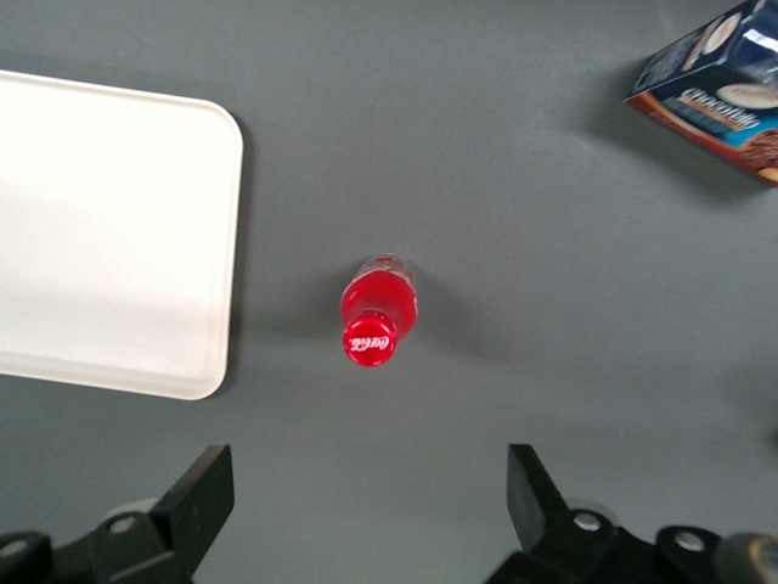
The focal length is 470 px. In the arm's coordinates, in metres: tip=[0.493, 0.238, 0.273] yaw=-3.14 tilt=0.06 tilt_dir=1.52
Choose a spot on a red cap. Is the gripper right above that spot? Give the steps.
Red cap: pixel (370, 342)
Spot straight below the gripper: (377, 359)
Offset right in the picture ~ -0.004 m
Offset up in the picture ~ 0.009 m
Picture right, in the arm's axes = (cos(yaw), sin(yaw)) = (cos(-3.14), sin(-3.14)) = (-1.000, -0.002)
Picture up, in the arm's axes = (-sin(yaw), cos(yaw)) = (0.002, -1.000)
Move = offset right * picture right + offset up * picture up = -0.004 * (-1.000, -0.002) + 0.009 * (0.002, -1.000) = (0.004, -0.009) m
New position = tip + move = (0.493, 0.238) + (0.004, -0.009) = (0.497, 0.229) m
Distance to move = sqrt(0.004**2 + (-0.009)**2) = 0.010 m
Lined up (within 0.02 m)? 0.010 < 0.02, so yes
